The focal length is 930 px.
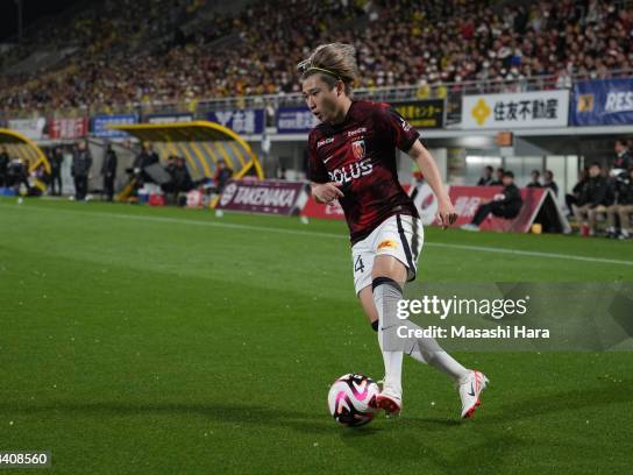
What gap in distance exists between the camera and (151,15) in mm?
62997

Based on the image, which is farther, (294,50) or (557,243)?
(294,50)

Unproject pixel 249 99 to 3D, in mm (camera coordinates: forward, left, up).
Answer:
(36225, 2601, 5361)

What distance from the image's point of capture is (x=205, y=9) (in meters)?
58.6

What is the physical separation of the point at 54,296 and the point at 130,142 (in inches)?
1074

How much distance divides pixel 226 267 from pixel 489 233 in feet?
29.1

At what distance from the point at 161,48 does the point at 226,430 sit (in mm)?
53064

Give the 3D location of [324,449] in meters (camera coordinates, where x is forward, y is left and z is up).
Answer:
(4.96, -0.04, -1.13)

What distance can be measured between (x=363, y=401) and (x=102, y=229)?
16.5m

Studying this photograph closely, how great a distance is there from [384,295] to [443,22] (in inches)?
1286

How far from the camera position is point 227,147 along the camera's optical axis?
106 ft

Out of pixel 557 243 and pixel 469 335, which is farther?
pixel 557 243

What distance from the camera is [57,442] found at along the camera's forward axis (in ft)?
16.4

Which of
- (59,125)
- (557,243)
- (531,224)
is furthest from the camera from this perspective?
(59,125)

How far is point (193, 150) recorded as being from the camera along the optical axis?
33.9m

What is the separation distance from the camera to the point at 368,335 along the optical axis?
861 centimetres

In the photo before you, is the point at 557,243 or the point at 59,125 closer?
the point at 557,243

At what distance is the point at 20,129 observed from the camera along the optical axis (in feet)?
165

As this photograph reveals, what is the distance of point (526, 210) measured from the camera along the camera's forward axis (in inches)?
865

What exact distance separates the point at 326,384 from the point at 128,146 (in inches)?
1238

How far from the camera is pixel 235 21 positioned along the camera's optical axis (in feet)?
172

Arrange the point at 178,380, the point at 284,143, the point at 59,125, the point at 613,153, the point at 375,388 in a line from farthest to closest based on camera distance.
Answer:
the point at 59,125 > the point at 284,143 > the point at 613,153 > the point at 178,380 > the point at 375,388

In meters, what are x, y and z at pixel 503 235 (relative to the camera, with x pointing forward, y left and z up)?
(20.49, -4.11, 0.04)
